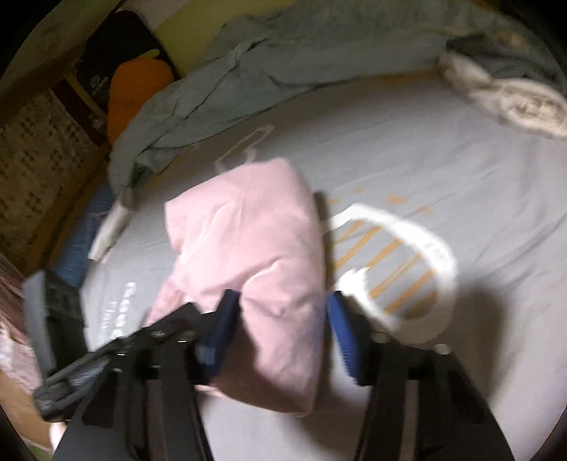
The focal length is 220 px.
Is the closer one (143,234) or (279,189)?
(279,189)

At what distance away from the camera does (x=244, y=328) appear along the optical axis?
3.91 inches

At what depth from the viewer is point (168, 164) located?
44.2 centimetres

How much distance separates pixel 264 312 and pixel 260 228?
4.8 cm

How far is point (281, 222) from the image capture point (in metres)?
0.13

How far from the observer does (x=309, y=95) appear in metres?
0.29

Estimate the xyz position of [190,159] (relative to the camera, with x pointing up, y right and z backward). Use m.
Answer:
(0.150, -0.177, -0.367)

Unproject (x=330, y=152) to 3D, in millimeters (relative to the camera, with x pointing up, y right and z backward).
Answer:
(81, 44, -190)

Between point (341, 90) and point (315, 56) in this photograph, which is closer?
point (341, 90)

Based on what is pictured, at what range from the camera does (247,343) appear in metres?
0.10

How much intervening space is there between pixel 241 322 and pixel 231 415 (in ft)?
0.27

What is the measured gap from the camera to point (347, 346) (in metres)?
0.08

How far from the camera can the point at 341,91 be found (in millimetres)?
253

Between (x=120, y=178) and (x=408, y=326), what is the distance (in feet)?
2.59

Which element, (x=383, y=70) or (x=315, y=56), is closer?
(x=383, y=70)

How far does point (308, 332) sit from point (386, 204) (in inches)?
4.03

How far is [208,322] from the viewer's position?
83 millimetres

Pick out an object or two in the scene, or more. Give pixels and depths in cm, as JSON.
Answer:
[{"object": "pink garment", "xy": [255, 255], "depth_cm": 11.8}]
